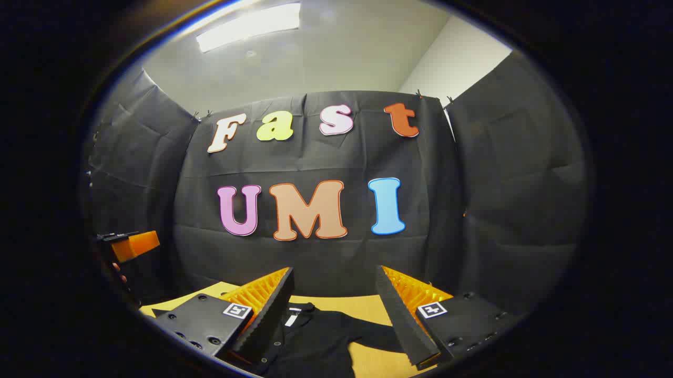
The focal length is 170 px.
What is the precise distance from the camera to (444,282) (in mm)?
701

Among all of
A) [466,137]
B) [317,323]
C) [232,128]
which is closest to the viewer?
[317,323]

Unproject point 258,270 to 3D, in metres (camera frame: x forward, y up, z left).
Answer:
(0.753, -0.368, 0.364)

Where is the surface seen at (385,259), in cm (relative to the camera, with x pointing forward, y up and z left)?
(73.0, -28.0, -24.7)

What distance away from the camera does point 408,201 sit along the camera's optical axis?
766 millimetres

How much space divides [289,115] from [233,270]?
1.036m

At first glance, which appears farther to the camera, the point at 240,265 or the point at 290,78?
the point at 290,78

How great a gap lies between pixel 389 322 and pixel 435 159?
2.883 ft

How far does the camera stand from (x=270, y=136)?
851 mm

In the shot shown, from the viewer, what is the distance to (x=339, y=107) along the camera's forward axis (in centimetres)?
85.2

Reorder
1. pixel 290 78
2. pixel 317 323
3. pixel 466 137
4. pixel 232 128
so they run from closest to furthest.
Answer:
pixel 317 323
pixel 466 137
pixel 232 128
pixel 290 78

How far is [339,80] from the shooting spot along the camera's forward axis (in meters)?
1.790

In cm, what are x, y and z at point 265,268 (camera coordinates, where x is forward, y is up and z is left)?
(75.3, -34.6, 32.1)

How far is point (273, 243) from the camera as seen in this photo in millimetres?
768

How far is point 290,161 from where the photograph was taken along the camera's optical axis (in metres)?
0.819

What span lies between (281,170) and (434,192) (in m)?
0.770

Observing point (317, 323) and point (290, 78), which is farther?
point (290, 78)

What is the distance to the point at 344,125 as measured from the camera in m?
0.833

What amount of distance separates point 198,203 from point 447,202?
4.554 ft

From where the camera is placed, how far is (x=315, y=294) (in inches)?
28.33

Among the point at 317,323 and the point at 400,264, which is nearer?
the point at 317,323

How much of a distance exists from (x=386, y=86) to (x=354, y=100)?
182.8 centimetres

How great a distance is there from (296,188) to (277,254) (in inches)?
14.44
